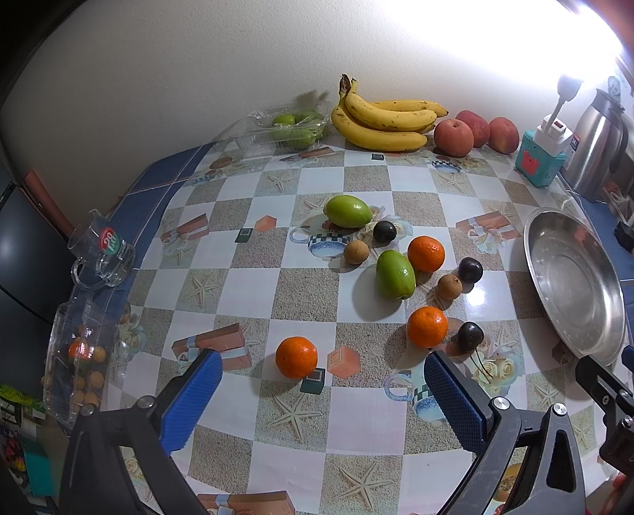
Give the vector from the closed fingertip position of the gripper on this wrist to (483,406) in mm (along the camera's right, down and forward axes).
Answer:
(55, 9, -70)

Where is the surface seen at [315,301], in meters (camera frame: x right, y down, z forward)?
(-0.006, 0.022, 0.244)

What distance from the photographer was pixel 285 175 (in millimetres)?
353

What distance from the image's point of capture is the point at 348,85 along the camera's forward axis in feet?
1.084

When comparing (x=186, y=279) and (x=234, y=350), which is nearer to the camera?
(x=234, y=350)

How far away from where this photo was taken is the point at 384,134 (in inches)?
13.44

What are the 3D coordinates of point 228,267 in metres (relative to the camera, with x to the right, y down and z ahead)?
(-0.113, -0.014, 0.282)

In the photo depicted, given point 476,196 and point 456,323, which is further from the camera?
point 476,196

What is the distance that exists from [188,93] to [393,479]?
0.753 m

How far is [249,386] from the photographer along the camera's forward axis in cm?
20.6

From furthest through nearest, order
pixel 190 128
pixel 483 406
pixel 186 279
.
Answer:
1. pixel 190 128
2. pixel 186 279
3. pixel 483 406

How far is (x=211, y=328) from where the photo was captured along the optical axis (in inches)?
9.57

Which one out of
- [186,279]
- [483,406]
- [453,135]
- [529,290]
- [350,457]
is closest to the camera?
[483,406]

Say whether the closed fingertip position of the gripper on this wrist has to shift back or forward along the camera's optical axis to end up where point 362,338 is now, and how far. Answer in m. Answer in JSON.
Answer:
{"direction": "forward", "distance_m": 0.088}

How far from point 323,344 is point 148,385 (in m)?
0.216

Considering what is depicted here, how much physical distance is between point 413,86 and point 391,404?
0.538 meters

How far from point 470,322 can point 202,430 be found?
27.8 centimetres

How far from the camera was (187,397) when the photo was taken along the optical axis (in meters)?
0.072

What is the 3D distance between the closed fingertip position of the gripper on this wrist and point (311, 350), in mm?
68

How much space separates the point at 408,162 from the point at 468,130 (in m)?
0.137

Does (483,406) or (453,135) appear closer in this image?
(483,406)

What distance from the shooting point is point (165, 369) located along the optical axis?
0.223 meters

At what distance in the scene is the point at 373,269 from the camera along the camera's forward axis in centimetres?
25.3

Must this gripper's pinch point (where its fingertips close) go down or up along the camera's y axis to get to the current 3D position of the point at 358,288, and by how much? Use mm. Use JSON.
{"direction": "up", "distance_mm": 25}

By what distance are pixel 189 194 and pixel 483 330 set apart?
0.477 metres

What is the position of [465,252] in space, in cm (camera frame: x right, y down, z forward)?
(16.8, -3.0, 24.7)

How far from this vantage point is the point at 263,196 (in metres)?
0.337
